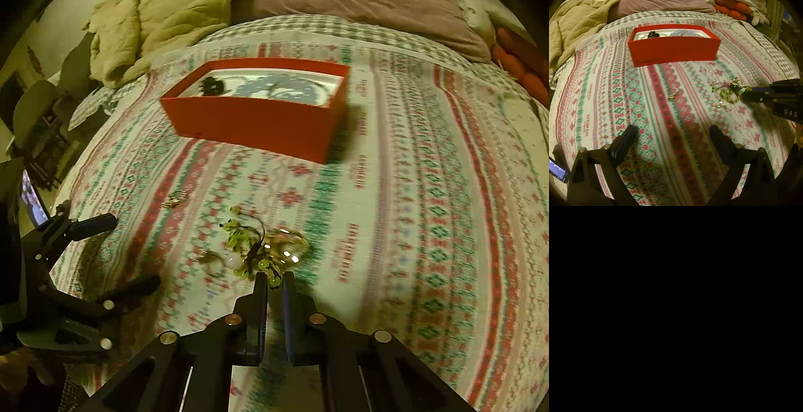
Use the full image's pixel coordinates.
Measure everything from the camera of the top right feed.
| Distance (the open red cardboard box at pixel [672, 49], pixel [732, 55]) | 0.17 metres |
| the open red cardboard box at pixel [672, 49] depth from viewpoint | 0.16 metres |
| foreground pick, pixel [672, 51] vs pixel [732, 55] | pixel [672, 51] |
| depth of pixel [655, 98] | 0.14 metres |
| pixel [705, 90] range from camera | 0.15 metres |
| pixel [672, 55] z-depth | 0.17 metres |
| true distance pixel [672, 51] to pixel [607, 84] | 0.13 metres |
